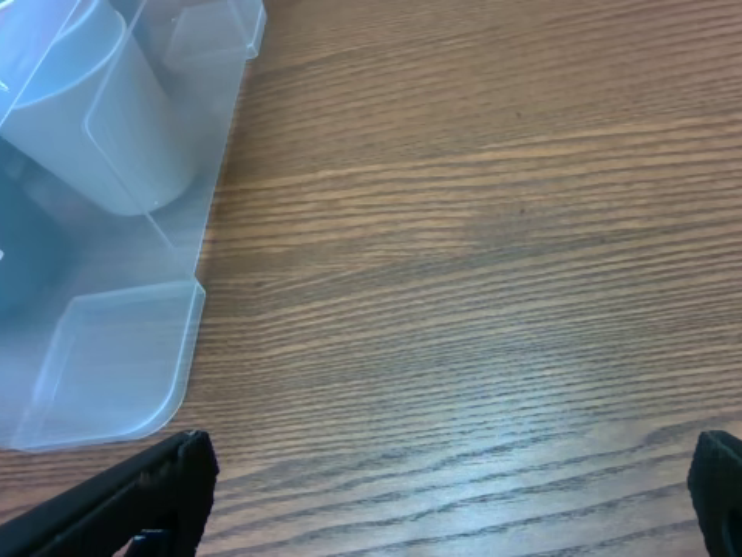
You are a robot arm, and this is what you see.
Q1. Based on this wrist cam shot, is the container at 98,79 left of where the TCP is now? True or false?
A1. True.

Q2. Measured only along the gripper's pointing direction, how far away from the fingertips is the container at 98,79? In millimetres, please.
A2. 138

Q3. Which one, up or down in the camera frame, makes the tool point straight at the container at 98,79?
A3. up

